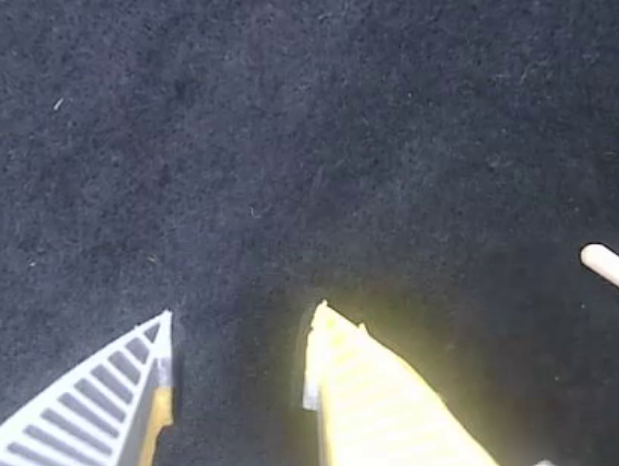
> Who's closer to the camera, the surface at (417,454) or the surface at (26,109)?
the surface at (417,454)
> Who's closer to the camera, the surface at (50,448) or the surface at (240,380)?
the surface at (50,448)
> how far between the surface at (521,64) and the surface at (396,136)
~34 millimeters
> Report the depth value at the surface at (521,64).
~164 millimeters
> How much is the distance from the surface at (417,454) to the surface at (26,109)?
~112 millimeters
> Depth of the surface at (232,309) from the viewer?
~156 millimeters
